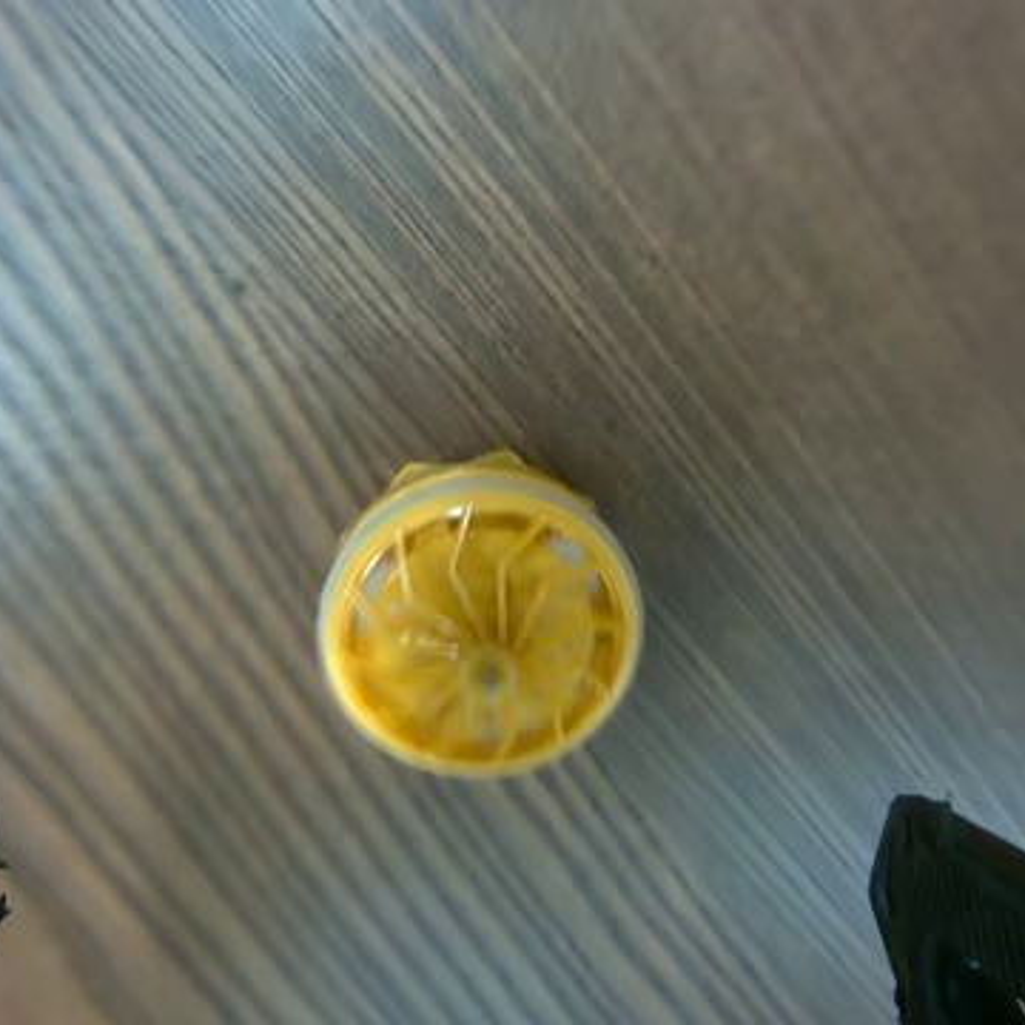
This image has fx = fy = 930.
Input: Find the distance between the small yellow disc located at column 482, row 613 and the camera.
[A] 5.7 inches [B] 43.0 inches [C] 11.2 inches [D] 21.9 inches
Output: A
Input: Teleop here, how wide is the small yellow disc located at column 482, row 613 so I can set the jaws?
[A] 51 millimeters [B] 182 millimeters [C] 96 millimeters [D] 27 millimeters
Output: A
